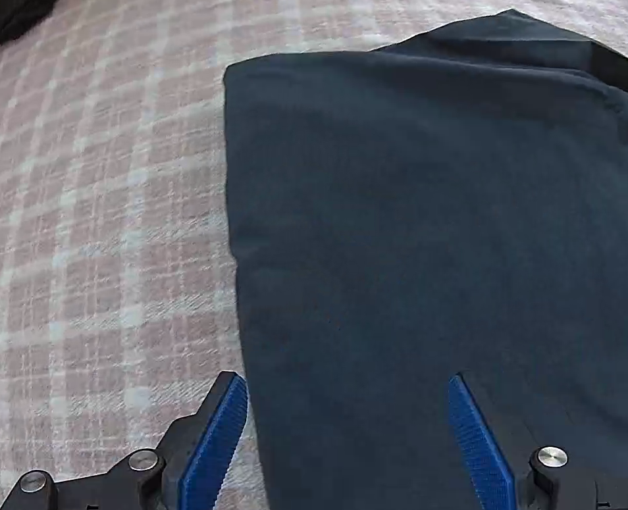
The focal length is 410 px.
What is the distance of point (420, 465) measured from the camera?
0.456ft

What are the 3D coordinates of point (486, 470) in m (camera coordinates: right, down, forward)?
(0.036, 0.046, 0.073)

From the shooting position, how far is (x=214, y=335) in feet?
0.54

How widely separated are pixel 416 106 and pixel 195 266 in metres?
0.14

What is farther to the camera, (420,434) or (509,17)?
(509,17)

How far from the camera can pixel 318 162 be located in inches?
7.49

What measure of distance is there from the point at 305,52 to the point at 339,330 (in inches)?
6.59

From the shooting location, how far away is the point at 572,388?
14.6cm

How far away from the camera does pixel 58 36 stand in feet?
0.88

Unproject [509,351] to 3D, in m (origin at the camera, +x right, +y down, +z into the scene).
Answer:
(0.083, 0.041, 0.155)

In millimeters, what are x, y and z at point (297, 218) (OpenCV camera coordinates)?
(-8, -16, 179)

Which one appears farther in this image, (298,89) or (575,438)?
(298,89)

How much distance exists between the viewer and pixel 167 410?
0.15 metres

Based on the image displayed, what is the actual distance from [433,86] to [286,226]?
11.7 centimetres

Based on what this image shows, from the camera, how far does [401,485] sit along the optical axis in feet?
0.45

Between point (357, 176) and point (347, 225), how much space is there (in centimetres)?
2.6

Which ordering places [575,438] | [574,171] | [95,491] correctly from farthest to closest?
[574,171], [575,438], [95,491]

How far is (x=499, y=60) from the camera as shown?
0.730 feet

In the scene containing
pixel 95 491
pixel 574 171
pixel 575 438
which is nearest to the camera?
pixel 95 491

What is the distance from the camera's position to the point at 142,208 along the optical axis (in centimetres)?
19.0

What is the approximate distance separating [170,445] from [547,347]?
0.15 metres

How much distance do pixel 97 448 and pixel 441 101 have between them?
24.6cm
